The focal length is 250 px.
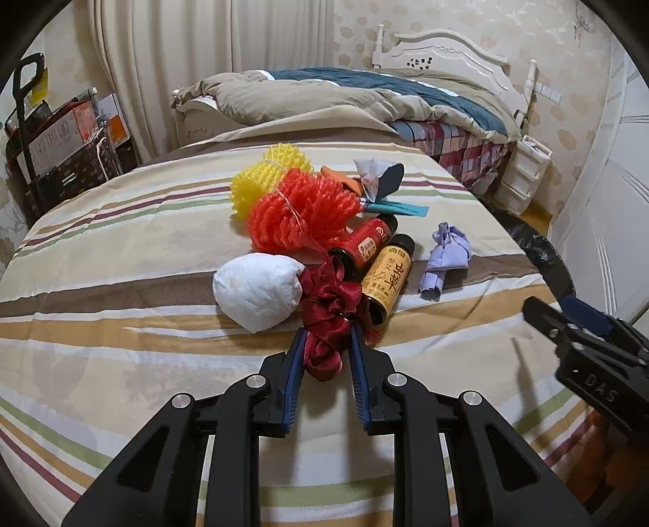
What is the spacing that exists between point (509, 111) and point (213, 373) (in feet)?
6.896

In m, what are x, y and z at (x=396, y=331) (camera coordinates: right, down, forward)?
(0.043, 0.036, 0.144)

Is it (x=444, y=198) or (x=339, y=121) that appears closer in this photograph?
(x=444, y=198)

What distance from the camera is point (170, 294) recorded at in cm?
15.2

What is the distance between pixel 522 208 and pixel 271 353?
203.9 cm

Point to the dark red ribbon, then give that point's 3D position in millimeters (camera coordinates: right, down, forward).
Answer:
[331, 314], at (2, 20, 115)

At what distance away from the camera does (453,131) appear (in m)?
0.671

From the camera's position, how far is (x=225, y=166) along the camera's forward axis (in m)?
0.277

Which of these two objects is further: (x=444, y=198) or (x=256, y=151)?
(x=256, y=151)

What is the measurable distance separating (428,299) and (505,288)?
7.9 cm

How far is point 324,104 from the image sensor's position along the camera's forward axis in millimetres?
399

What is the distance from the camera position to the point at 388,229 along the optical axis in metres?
0.179

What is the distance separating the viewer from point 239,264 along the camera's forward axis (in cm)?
13.2

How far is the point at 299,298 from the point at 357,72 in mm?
1876

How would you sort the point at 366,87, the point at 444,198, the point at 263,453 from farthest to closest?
the point at 366,87 > the point at 444,198 > the point at 263,453

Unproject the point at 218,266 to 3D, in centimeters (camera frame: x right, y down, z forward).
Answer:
(-7.8, -0.4, 17.1)

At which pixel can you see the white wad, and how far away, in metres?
[258,290], 0.124 metres

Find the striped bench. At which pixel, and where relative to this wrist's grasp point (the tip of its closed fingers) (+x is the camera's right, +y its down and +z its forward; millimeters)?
(122, 251), offset (-193, -54, 46)

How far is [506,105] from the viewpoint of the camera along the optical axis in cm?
113.7

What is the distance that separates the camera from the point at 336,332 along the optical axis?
110 millimetres
